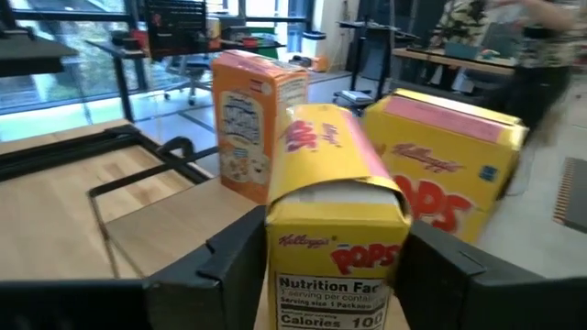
> Q: distance between the nutrition panel at (330, 302) and point (198, 126), in feet? A rough figure will do. Spell it out.
Ten feet
> camera to point (517, 203) distance pls
Give it in feet. A rough figure will do. Spell it out.
Seven feet
> I need to know which is nearer the camera, the nutrition panel at (330, 302) or point (198, 126).
The nutrition panel at (330, 302)
> Report the depth value at point (512, 247). Give it in feet. A rough figure will do. Spell it out.
Six feet
> depth of point (125, 44)
Give it in feet. A rough figure will do. Spell it out.
Seven feet
> Is point (161, 123) nearer the camera than point (231, 94), or is it the reverse?
Point (231, 94)
> What's the as-the-crow-flies distance from point (230, 138) to point (517, 203), in feet? A rough figure will do. Spell it out.
Eight feet
